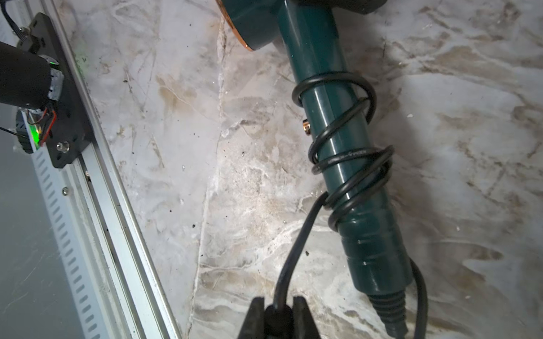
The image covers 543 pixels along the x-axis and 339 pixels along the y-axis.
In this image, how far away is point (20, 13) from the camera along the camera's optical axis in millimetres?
374

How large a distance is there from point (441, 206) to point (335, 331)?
11.3 cm

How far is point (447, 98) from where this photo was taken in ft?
0.52

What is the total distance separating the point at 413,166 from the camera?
0.542ft

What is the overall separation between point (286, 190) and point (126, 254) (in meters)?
0.20

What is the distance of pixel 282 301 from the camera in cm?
9.0

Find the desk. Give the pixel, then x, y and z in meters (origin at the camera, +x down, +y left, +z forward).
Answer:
(499, 144), at (-0.014, -0.143, 0.147)

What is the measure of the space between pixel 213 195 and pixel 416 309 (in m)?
0.18

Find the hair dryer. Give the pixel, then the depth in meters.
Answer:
[316, 51], 0.140 meters

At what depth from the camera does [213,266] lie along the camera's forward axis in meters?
0.22

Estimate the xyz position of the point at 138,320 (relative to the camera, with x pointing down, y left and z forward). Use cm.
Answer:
(14.8, 13.9, 25.8)

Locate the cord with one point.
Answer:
[296, 249]

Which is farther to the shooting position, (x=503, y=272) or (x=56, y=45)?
(x=56, y=45)

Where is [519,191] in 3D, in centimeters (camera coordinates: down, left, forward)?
(1.3, -15.1, 14.3)

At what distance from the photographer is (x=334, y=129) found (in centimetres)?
13.4

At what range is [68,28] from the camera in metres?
0.33

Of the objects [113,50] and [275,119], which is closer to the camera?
[275,119]

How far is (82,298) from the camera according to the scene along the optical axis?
11.36 inches

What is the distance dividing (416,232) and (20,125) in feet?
1.65

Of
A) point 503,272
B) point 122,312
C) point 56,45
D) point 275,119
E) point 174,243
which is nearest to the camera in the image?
point 503,272
